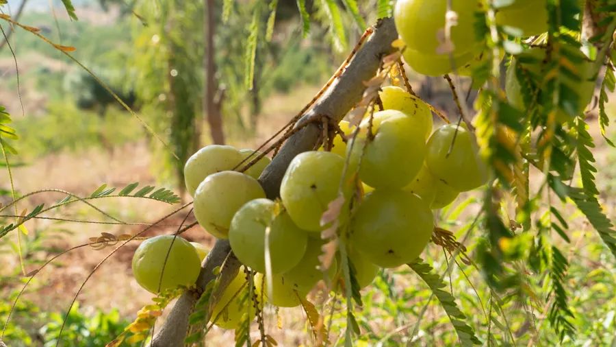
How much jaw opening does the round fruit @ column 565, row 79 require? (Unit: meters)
0.033
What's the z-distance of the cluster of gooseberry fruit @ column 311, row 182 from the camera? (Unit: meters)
0.308
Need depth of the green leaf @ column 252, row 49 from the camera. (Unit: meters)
0.513
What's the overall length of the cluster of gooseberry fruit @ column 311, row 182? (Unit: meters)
0.149
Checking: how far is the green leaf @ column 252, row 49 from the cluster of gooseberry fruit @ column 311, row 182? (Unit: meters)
0.224
